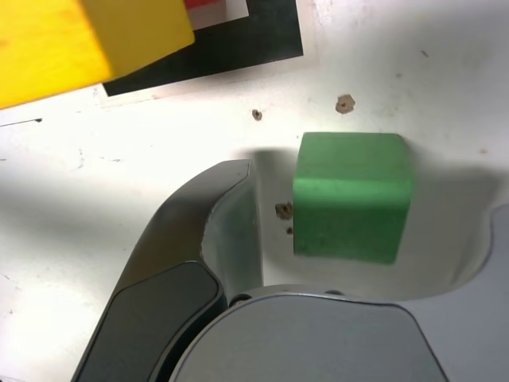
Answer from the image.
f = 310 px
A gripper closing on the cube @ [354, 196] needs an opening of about 3.9cm.
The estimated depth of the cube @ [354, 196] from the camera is 10.7cm.
